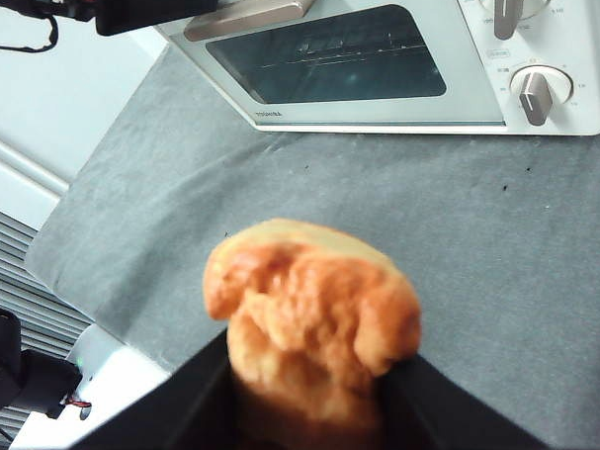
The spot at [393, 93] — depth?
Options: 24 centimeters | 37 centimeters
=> 37 centimeters
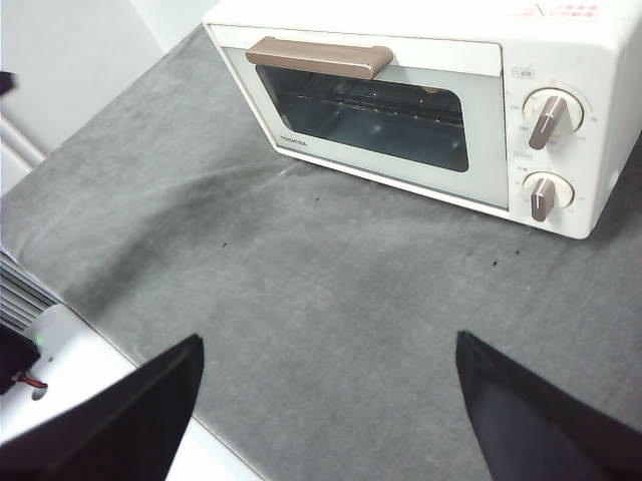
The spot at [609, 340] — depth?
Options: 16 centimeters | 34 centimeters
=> 34 centimeters
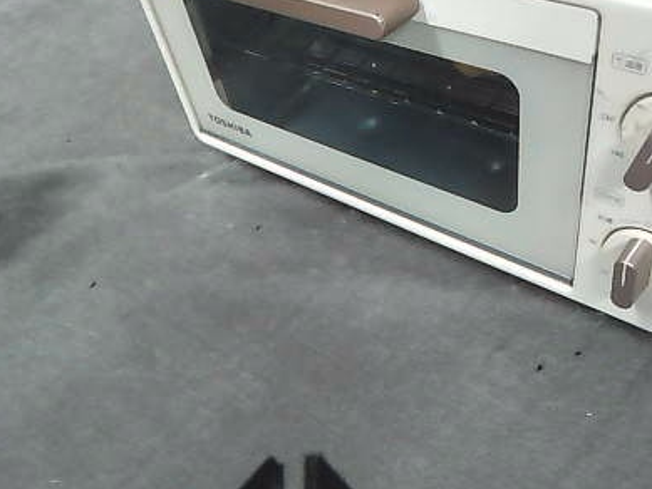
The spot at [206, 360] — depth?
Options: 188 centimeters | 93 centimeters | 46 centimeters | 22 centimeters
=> 46 centimeters
